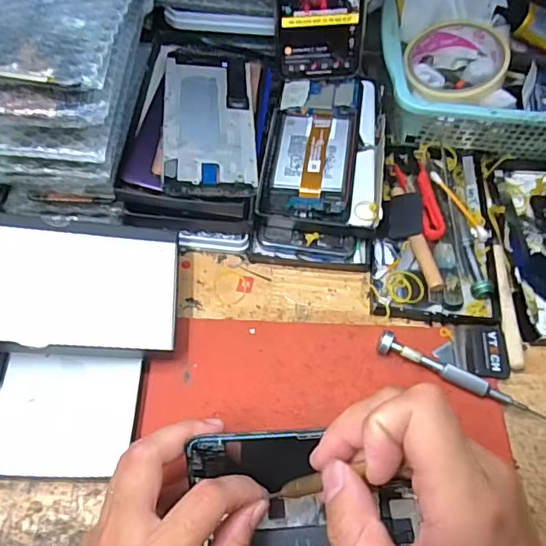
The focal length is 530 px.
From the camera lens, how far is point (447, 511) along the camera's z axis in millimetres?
193

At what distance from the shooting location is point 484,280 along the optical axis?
1.373 ft

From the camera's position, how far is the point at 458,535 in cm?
19.0

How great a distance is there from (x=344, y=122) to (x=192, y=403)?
26.8cm

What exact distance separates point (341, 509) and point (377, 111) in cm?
36.3

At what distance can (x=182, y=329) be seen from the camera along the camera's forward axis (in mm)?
389

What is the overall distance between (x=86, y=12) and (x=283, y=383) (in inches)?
10.90

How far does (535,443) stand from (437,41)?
362mm

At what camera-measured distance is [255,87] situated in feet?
1.466

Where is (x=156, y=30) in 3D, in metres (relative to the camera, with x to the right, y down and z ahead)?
(-0.102, -0.214, 0.468)

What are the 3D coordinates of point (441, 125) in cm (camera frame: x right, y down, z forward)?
(14.3, -12.5, 45.7)

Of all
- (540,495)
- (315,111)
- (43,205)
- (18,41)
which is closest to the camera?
(18,41)

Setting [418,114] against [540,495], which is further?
[418,114]

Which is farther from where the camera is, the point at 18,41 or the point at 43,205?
the point at 43,205

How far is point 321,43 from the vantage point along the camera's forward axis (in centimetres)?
46.2

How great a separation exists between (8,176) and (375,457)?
12.02 inches

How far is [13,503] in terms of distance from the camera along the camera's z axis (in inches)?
12.77

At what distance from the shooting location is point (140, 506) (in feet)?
0.843

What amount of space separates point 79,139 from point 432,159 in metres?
0.301

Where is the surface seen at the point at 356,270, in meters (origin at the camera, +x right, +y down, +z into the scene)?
(0.068, -0.002, 0.433)

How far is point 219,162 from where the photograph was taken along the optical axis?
398mm

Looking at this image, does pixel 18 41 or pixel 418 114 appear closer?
pixel 18 41

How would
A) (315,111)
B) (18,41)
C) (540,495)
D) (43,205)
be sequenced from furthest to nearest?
1. (315,111)
2. (43,205)
3. (540,495)
4. (18,41)
